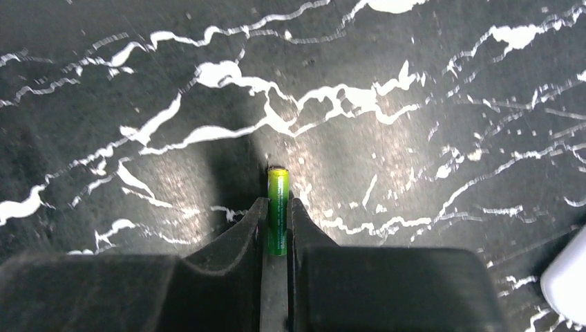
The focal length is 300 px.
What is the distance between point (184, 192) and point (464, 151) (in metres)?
0.153

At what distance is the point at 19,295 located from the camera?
0.031m

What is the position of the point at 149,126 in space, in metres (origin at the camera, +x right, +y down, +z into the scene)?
(-0.067, -0.020, 0.139)

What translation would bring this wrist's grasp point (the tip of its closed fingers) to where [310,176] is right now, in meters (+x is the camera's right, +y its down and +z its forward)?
(0.017, -0.014, 0.006)

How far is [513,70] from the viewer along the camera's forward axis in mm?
167

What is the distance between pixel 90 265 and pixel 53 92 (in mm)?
135

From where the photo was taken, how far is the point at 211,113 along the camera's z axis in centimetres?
14.3

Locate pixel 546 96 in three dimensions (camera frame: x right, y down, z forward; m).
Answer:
(0.147, -0.042, 0.173)

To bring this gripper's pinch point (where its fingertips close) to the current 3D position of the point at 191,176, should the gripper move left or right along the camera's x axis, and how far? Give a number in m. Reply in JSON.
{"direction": "left", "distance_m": 0.042}

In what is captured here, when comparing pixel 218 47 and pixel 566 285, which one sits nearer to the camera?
pixel 218 47

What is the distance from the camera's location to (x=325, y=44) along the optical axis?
0.148 metres

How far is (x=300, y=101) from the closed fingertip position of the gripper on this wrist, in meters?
0.053

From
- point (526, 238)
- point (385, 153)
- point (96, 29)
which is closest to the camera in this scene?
point (96, 29)

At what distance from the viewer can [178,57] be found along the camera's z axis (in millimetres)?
137

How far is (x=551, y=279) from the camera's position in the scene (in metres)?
0.180

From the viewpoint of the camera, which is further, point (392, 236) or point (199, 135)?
point (392, 236)

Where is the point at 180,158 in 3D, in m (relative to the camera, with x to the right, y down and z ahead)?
(-0.054, -0.005, 0.143)

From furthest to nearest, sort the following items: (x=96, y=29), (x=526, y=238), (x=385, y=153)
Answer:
(x=526, y=238)
(x=385, y=153)
(x=96, y=29)

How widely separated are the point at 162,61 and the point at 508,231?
8.47 inches

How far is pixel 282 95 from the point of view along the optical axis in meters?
0.147

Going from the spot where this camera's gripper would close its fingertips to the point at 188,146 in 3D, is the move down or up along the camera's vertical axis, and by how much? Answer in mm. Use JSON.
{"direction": "up", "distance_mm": 28}

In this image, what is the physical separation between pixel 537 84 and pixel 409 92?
0.264ft

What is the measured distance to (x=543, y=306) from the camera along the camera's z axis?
194 mm

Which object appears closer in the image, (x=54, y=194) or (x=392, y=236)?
(x=54, y=194)

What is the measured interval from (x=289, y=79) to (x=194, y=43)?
0.154ft

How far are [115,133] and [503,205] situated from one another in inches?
8.47

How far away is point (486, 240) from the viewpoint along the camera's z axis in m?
0.179
